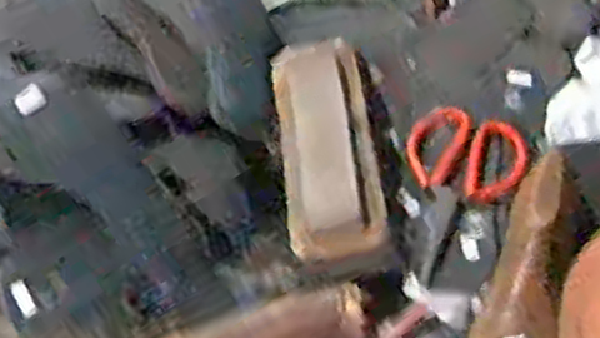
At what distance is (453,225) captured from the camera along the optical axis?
0.86 m

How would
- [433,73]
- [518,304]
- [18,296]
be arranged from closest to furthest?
[518,304] → [18,296] → [433,73]

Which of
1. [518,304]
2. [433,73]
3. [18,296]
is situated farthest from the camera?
[433,73]

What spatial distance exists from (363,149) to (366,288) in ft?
0.43

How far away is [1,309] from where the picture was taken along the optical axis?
89.9cm

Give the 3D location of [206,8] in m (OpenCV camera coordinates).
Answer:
(-0.101, -0.176, 1.048)

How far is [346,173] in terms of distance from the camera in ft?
2.80

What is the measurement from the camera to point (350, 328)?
0.82 metres

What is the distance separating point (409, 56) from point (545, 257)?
0.31 metres

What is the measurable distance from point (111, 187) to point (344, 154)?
0.22 metres

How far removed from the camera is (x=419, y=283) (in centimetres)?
82.7

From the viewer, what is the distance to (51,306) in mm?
888

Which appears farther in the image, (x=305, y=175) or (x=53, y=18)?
(x=53, y=18)

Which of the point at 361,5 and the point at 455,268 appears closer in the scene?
the point at 455,268

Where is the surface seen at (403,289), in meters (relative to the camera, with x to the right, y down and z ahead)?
(0.092, 0.108, 0.826)

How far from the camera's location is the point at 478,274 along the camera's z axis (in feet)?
2.73

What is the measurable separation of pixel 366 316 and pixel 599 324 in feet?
0.80

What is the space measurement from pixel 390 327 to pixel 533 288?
0.13 m

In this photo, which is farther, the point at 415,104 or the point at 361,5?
the point at 361,5

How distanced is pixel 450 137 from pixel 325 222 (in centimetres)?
16.4

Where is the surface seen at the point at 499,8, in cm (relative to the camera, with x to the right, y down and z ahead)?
(22.3, -18.0, 103.9)

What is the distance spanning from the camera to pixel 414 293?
82.6cm

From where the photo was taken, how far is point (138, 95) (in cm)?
91.4
